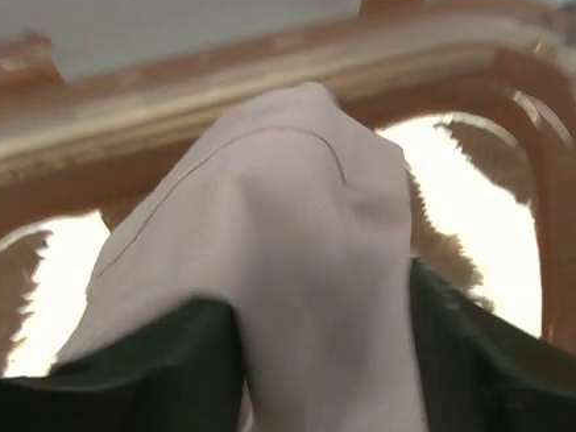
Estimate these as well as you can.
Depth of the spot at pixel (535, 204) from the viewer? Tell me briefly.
About 30.0 cm.
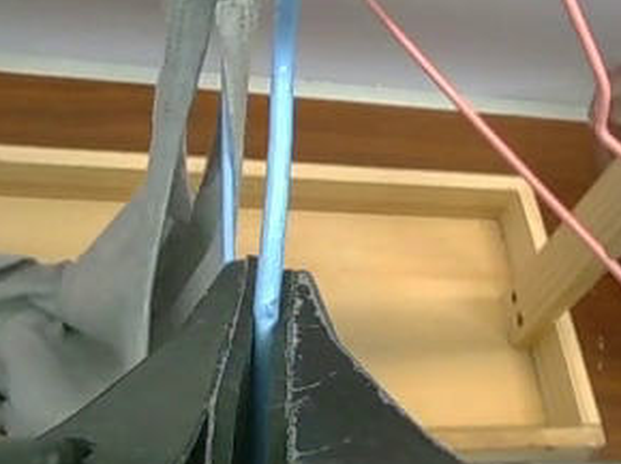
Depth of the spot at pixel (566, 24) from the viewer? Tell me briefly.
About 79.9 cm.
